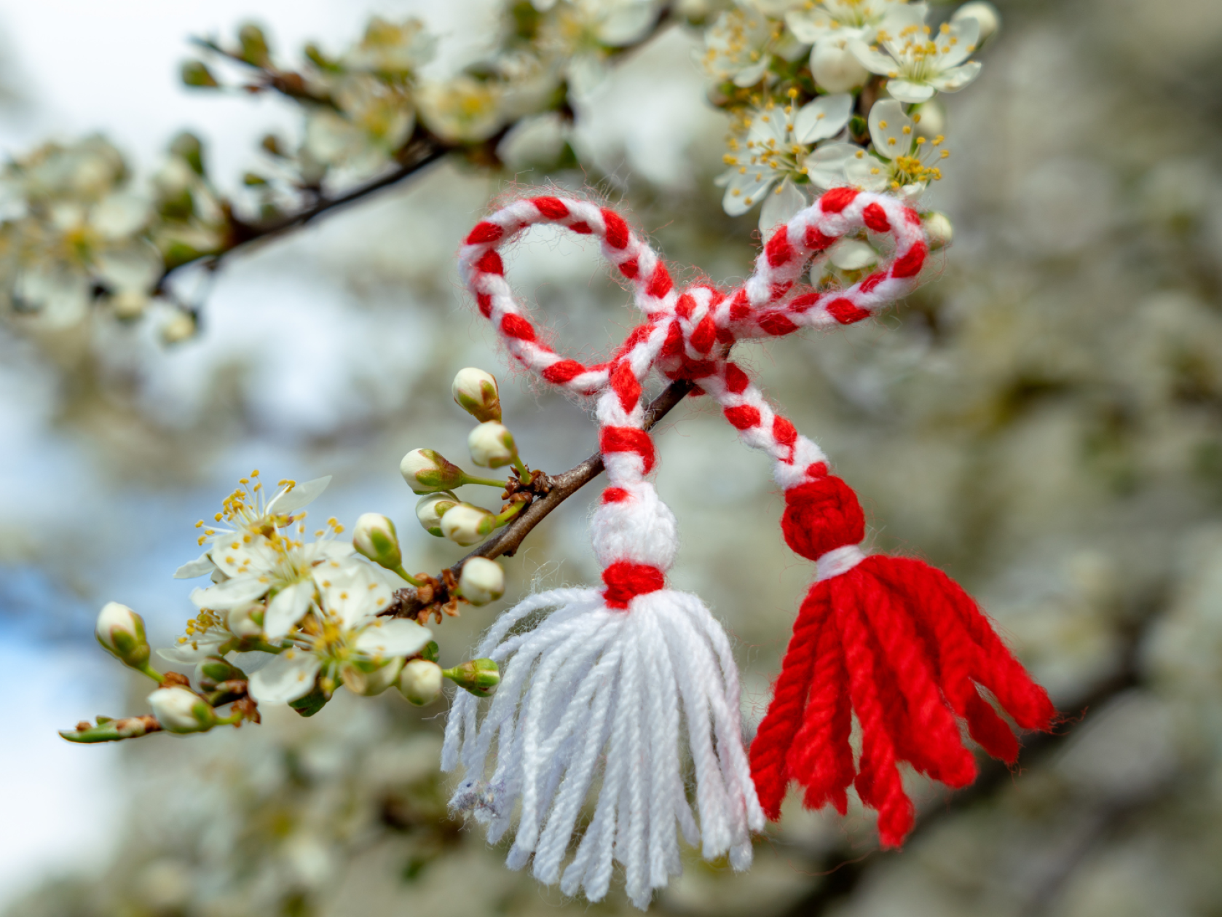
How far is the white tassel at (612, 725) away from the point at (274, 533)?
Answer: approximately 5.1 centimeters
distance from camera to the point at (637, 615)?
Answer: approximately 13.9 centimeters
camera to the blossom cluster at (319, 596) distance pls
Answer: approximately 13.7 centimeters
